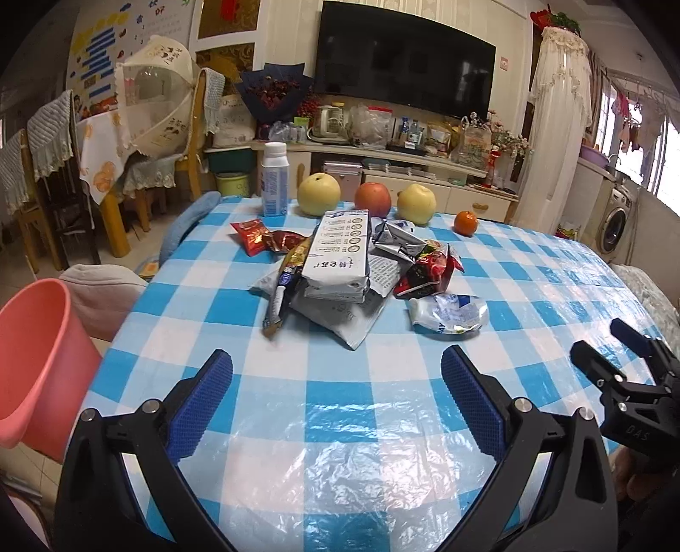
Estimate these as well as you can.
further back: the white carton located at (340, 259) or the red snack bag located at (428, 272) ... the red snack bag
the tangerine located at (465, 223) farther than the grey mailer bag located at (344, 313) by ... 0.221 m
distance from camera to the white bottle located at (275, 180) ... 0.427 m
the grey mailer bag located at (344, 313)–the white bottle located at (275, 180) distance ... 0.291 m
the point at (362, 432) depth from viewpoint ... 0.174 m
